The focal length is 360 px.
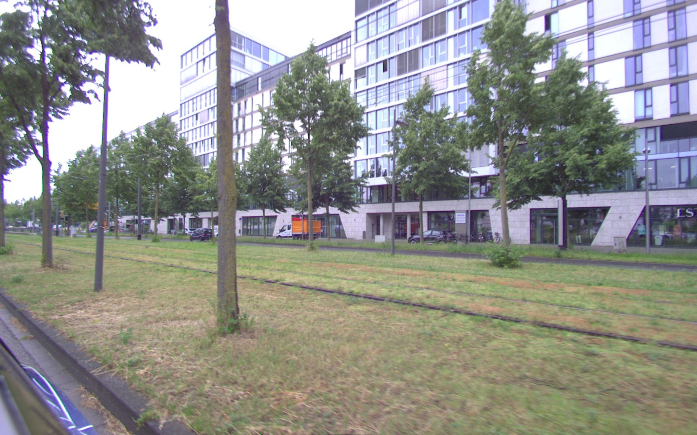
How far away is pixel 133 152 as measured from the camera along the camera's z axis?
32.0 meters

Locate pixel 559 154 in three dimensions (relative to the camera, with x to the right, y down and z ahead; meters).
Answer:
(13.41, -3.74, 22.46)

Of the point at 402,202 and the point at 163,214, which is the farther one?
the point at 163,214

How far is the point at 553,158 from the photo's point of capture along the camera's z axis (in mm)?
22239

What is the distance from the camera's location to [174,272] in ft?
34.7

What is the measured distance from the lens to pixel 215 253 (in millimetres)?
18024

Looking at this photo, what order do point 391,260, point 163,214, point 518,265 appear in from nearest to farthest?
1. point 518,265
2. point 391,260
3. point 163,214

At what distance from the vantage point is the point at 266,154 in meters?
39.2

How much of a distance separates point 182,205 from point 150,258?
148 feet

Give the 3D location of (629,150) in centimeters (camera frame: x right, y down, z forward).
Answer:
(1459, -328, 1846)

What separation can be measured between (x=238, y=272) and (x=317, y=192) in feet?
80.5

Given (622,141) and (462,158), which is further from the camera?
(462,158)

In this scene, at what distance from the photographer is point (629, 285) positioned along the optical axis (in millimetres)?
8244

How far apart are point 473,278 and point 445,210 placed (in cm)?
3298

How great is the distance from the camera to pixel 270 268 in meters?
11.1

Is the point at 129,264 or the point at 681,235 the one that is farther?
the point at 681,235

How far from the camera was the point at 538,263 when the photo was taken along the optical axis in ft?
41.4

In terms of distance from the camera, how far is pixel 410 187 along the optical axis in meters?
25.4

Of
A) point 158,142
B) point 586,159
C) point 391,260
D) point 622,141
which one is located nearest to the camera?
point 391,260

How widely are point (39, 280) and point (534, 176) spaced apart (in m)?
23.5

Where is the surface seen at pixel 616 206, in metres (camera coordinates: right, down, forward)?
(23.25, -0.81, 30.78)

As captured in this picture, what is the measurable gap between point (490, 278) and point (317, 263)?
19.7ft

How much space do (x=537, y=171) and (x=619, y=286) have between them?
626 inches
